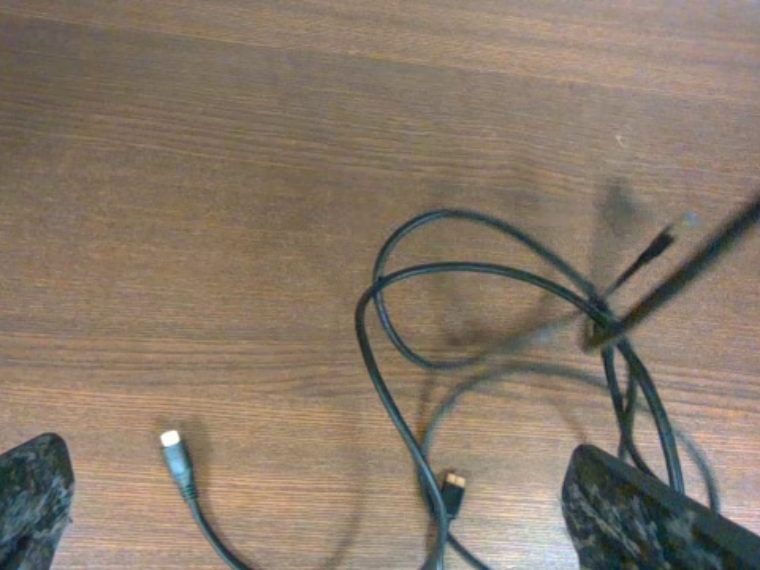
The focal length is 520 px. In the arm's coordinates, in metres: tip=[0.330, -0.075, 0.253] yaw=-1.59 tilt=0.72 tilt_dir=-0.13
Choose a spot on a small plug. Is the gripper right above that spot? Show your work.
Small plug: at (452, 490)
Where the gripper would land: (287, 436)
Gap right in the image ≈ 0.113 m
Gap up in the image ≈ -0.035 m
Image right, in the arm's axes = (cos(yaw), sin(yaw)) = (cos(-1.59), sin(-1.59)) = (-0.019, -1.000)
Image up, in the arm's axes = (-sin(yaw), cos(yaw)) = (1.000, -0.019)
Move = gap right × image right + gap up × image up = 0.113 × (-0.019, -1.000) + (-0.035) × (1.000, -0.019) = (-0.037, -0.112) m
New position = tip + move = (0.330, -0.075) + (-0.037, -0.112) = (0.293, -0.187) m
Length of the move = √((-0.037)² + (-0.112)²) = 0.118 m
Lined up (within 0.02 m)? 0.118 ≥ 0.02, so no
